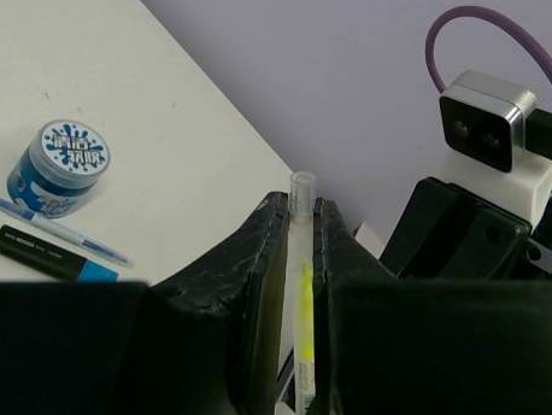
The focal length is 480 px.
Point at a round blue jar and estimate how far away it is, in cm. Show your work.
Location: (63, 162)
Edge pixels: (29, 208), (89, 128)
Apparent size = sqrt((89 - 29)^2 + (208 - 128)^2) = 100 px
Physical size ≈ 8.7 cm
Depth = focal length * physical size / apparent size = 480 * 8.7 / 100 = 41.8 cm
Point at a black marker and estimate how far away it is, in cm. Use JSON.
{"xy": [15, 244], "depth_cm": 38.8}
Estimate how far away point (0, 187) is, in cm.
42.1
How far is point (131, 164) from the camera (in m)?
0.548
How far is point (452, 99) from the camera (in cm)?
22.9
